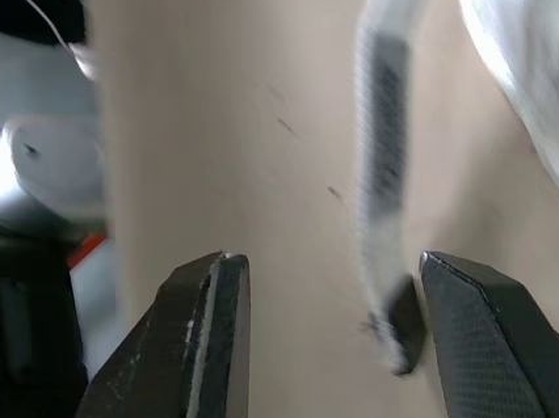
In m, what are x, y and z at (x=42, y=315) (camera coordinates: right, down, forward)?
(-0.131, 0.059, 0.284)

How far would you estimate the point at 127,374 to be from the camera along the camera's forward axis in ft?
0.207

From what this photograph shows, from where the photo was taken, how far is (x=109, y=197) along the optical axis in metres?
0.181

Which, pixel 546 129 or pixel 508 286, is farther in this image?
pixel 546 129

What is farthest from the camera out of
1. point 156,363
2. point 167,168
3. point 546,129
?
point 167,168

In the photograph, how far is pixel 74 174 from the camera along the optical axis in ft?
1.114

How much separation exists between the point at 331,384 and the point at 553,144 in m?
0.085

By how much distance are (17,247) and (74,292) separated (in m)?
0.043

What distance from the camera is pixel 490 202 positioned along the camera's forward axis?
0.473 feet

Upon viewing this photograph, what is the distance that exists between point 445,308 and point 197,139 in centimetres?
11.4

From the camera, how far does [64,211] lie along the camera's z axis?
0.325 metres

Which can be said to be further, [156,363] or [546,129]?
[546,129]

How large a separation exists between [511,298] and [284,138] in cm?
10.9

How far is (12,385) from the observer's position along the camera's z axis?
0.249 m

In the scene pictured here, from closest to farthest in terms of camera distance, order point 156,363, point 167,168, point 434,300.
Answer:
1. point 156,363
2. point 434,300
3. point 167,168

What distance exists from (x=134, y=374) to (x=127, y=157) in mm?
131

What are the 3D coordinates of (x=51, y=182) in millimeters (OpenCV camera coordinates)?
(-144, -16, 326)

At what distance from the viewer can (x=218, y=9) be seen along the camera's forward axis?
7.79 inches

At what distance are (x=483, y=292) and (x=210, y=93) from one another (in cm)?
13.4

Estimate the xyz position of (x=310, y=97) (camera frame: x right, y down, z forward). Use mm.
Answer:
(10, -37, 174)

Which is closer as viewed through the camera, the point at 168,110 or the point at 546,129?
the point at 546,129

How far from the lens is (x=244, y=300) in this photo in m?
0.083

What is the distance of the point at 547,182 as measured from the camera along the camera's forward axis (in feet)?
0.461
